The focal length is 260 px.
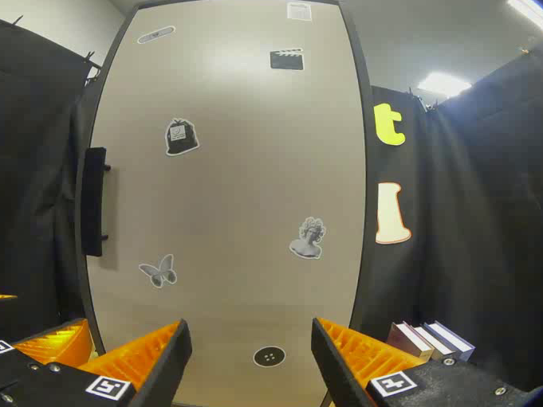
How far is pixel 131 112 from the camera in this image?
28.5 cm

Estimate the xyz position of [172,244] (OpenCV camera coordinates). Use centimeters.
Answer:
(-11.8, 5.5, 28.5)

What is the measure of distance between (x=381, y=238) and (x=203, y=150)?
0.861 m

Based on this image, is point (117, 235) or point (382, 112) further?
point (382, 112)

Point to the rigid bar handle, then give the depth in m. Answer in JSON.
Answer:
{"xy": [95, 201], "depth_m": 0.250}

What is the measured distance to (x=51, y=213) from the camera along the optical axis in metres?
0.730

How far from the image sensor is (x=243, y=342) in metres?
0.287

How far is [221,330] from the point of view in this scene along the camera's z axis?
286 millimetres

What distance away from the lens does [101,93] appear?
285 mm

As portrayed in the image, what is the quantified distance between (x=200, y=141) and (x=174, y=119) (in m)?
0.051

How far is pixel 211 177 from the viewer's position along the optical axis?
28.8cm

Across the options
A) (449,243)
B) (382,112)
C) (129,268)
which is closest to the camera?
(129,268)

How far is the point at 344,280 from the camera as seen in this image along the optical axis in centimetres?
29.0

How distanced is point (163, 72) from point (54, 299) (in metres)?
1.038

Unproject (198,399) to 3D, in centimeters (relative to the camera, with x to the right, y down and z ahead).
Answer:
(-10.9, 36.2, 28.0)

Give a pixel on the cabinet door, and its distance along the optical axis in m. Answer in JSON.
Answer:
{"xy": [223, 203], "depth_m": 0.288}

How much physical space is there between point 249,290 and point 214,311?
5.7 cm

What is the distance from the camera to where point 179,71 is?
0.289 metres

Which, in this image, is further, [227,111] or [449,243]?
[449,243]
